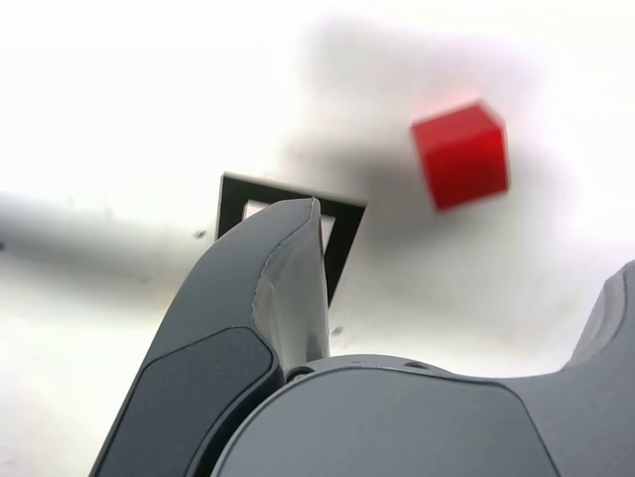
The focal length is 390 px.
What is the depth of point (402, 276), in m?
0.298
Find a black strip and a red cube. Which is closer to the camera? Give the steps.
Black strip: at (239, 191), depth ≈ 25.9 cm
Red cube: at (459, 143), depth ≈ 20.0 cm
Comparison: 20.0 < 25.9
Closer to the camera: red cube
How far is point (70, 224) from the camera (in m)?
0.279
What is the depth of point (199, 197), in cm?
26.2
